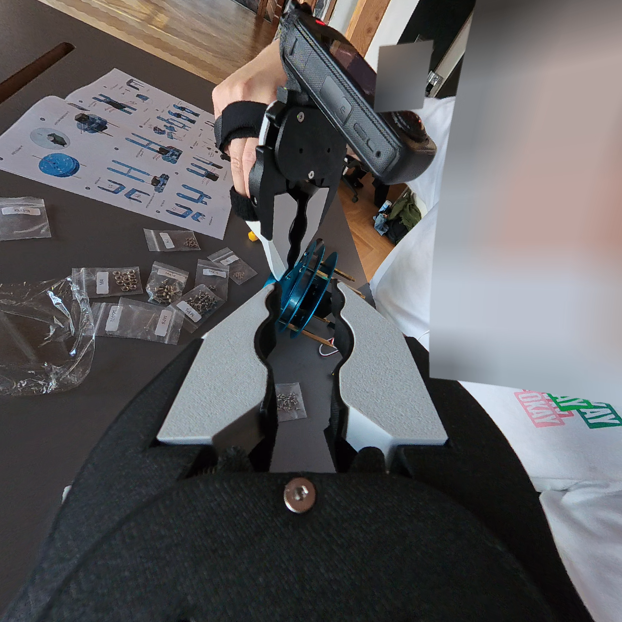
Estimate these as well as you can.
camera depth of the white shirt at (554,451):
24.0 cm
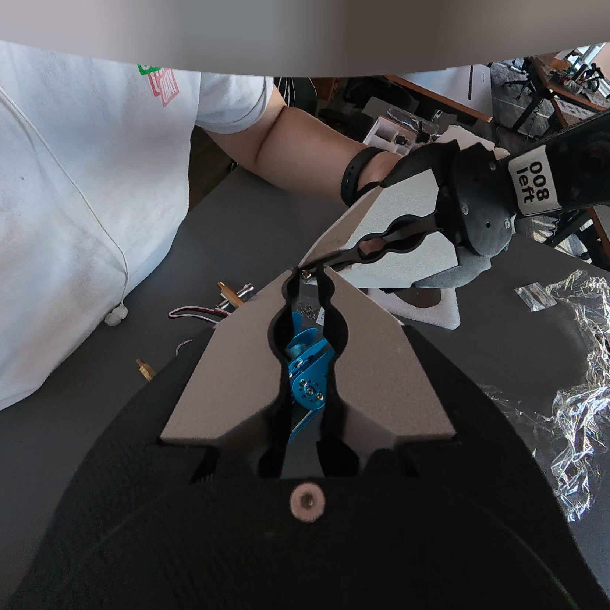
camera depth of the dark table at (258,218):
39.9 cm
